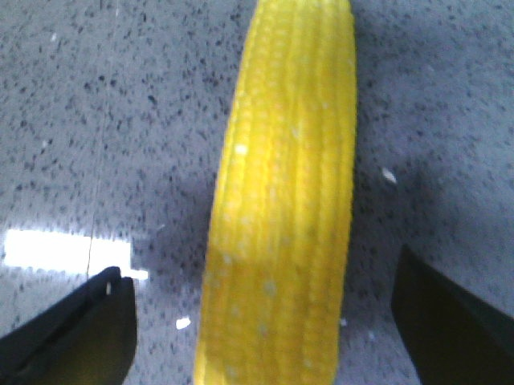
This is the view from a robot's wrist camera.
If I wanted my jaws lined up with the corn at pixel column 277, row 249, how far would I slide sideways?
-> 4 millimeters right.
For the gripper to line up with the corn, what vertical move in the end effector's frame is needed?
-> 8 millimeters up.
